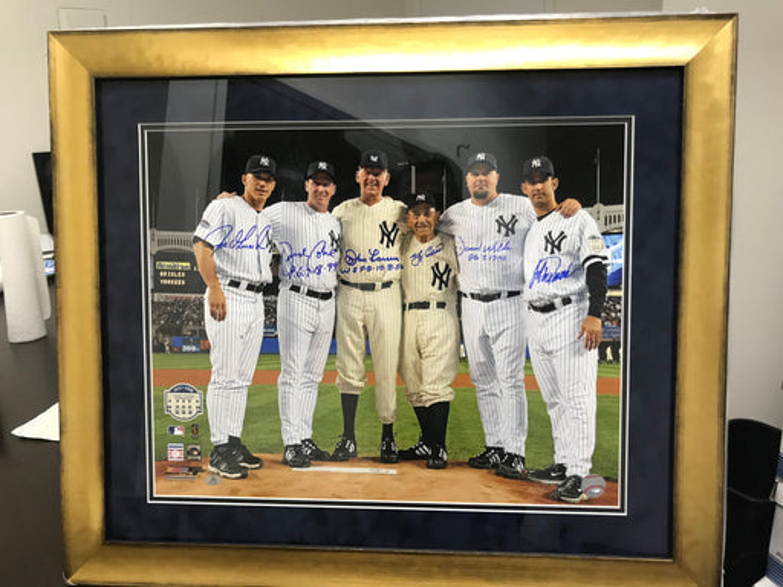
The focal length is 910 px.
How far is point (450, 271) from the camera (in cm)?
95.8
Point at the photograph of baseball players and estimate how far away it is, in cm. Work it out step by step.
Position in the image: (357, 268)
Edges: (155, 415), (618, 227)
Size in the image = √((618 - 155)² + (415 - 227)²) = 500 px
True size ≈ 53.0 cm
Depth = focal length × true size / size in the image = 910 × 53.0 / 500 = 96.5 cm
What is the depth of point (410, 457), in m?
0.969
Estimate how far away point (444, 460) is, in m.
0.966
